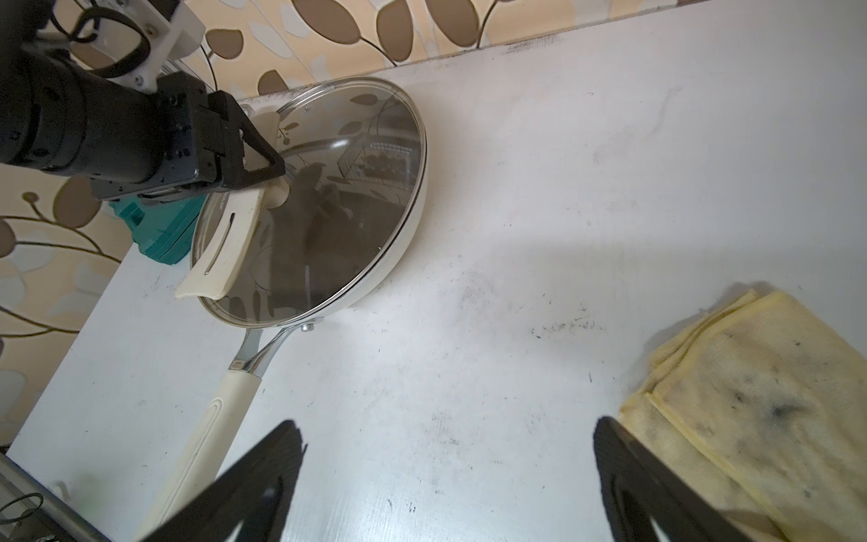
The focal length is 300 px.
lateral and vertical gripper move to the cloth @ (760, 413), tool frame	22.4 cm to the right / 9.3 cm down.
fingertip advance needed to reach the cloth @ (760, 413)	8.6 cm.
